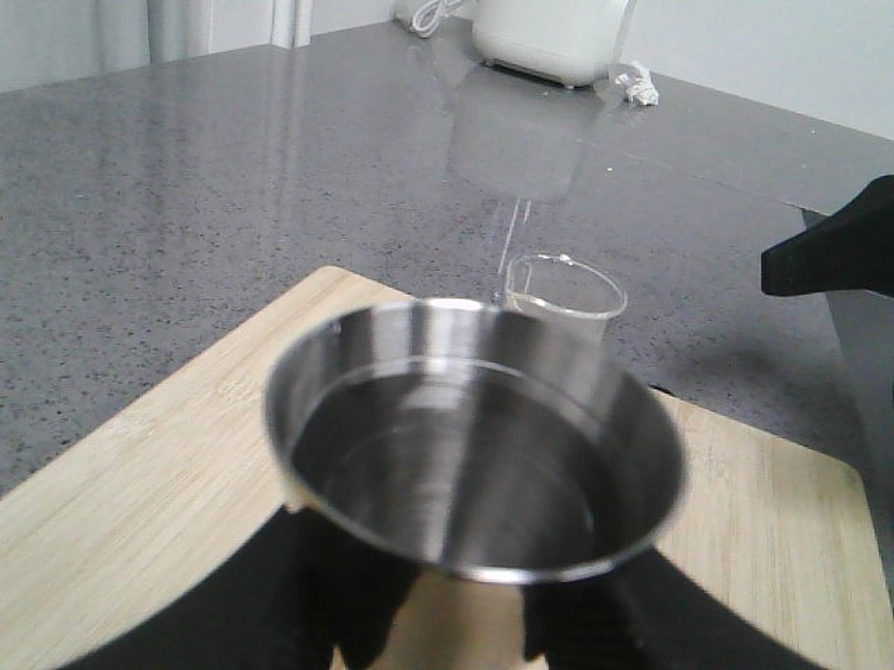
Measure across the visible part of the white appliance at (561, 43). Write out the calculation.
Actual size ~ 20.8 cm
Edges: (475, 43), (622, 43)
Size in the image = 622 - 475 = 147 px
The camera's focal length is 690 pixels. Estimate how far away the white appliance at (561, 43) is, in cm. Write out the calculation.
Distance from the camera = focal length * actual size / size in the image = 690 * 20.8 / 147 = 97.6 cm
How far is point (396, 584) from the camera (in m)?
0.063
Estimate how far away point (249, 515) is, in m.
0.221
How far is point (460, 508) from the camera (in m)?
0.101
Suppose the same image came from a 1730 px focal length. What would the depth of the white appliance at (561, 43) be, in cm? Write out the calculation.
Distance from the camera = focal length * actual size / size in the image = 1730 * 20.8 / 147 = 244.8 cm
